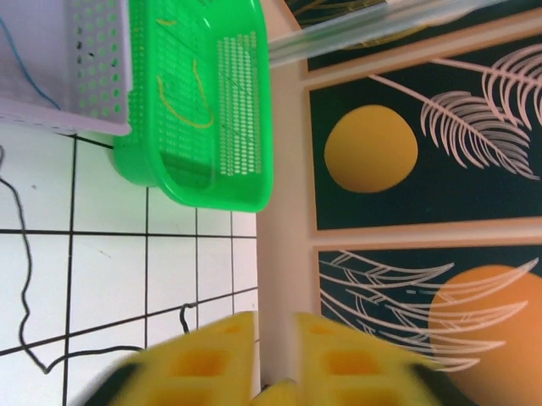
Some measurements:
So how far away from us is the surface at (287, 83) in this picture? I need it in centimetres. Format: JSON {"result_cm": 75.8}
Between the surface at (103, 93) and the surface at (430, 97), which is further from where the shot was taken? Format: JSON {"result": "surface at (430, 97)"}
Would you say the surface at (223, 297) is behind the surface at (179, 252), depth-wise, from the camera's view? Format: JSON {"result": true}
Depth estimate for the surface at (113, 314), please. I need it in centimetres. Format: JSON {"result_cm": 36.9}
how far apart the surface at (223, 297) and the surface at (179, 252)
I need it in centimetres. Format: JSON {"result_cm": 13.4}
distance from camera to the surface at (474, 130)? I need it in centimetres. Format: JSON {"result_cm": 58.7}
What's the as-the-crow-flies distance from the surface at (430, 97) to the surface at (287, 83)? I need it in centimetres. Format: JSON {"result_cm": 30.3}
